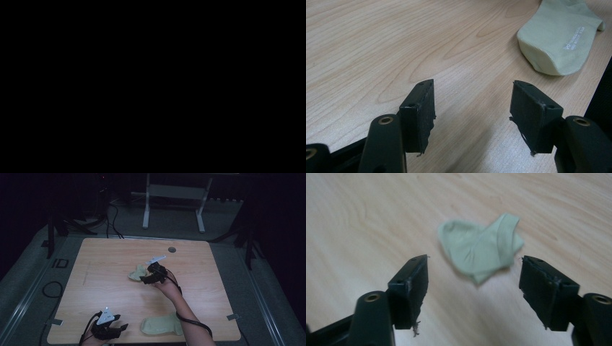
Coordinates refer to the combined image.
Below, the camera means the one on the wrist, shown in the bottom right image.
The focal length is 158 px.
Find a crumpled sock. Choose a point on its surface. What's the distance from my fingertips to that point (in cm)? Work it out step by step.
Where the fingertips would meet: at (471, 268), depth ≈ 11.2 cm
Crumpled sock: at (482, 246), depth ≈ 18.8 cm
Forward = object depth - fingertip depth = 18.8 - 11.2 = 7.6 cm
Right of the fingertips ≈ 2.0 cm
Down from the fingertips ≈ -2.1 cm
Straight-line distance = √(forward² + right² + down²) = √(7.6² + 2.0² + (-2.1)²) = 8.1 cm
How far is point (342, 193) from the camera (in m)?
0.256
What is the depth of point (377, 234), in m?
0.218
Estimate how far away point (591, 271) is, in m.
0.185
